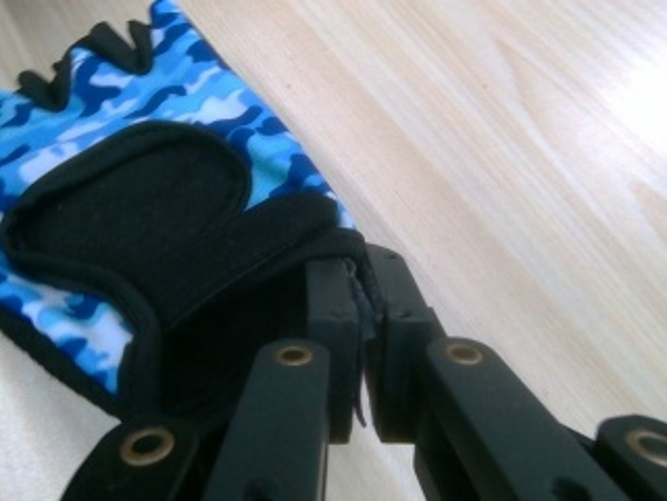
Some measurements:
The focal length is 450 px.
Pixel (411,191) — depth? (Unit: cm) Leave out the unit.
17.9

How far does the camera sit from pixel (461,24)? (Unit: cm) Leave out the unit.
21.6

Check if pixel (505,264) is closer to camera than the glove at (126,199). Answer yes or no.
no

